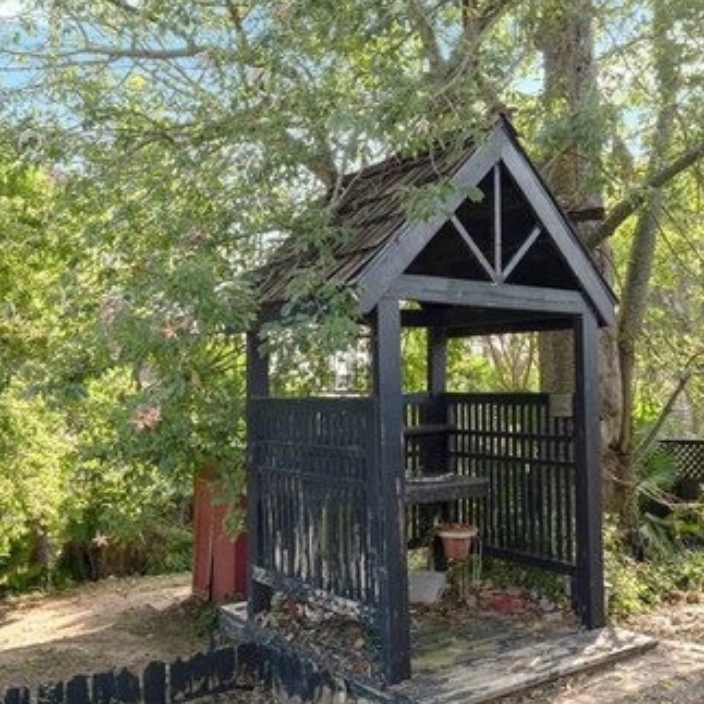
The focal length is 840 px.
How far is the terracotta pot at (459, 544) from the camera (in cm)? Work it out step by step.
Edge pixels: (437, 536), (477, 536)
True size ≈ 29.7 cm
Apparent size = 477 − 437 = 40 px
Depth = focal length × true size / apparent size = 840 × 29.7 / 40 = 623.7 cm
